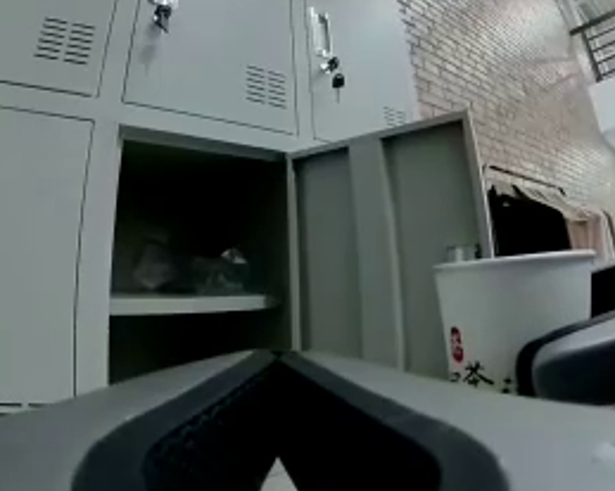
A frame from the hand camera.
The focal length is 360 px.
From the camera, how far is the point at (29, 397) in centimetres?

I'd estimate 30.6cm.

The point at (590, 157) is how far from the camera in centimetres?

I'd estimate 319.6cm.

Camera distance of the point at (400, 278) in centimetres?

The depth is 44.5cm.

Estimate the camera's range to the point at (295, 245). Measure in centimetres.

The point at (295, 245) sits about 51.6cm away.

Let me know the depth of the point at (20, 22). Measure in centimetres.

It's 29.9cm away.

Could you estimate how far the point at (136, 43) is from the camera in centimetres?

Estimated at 39.0cm.

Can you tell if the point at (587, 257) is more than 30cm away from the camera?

no

